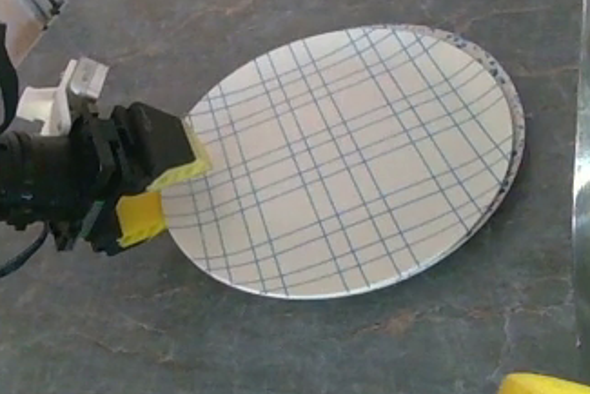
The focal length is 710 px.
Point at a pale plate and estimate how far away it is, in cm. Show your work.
Location: (365, 147)
Edges: (166, 214), (521, 112)
Span in the image = √((521 - 166)² + (214 - 112)²) = 369 px
Real span ≈ 25.9 cm
Depth = focal length × real span / span in the image = 710 × 25.9 / 369 = 49.8 cm
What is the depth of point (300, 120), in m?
0.556
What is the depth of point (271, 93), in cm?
58.9
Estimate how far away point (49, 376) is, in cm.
51.8
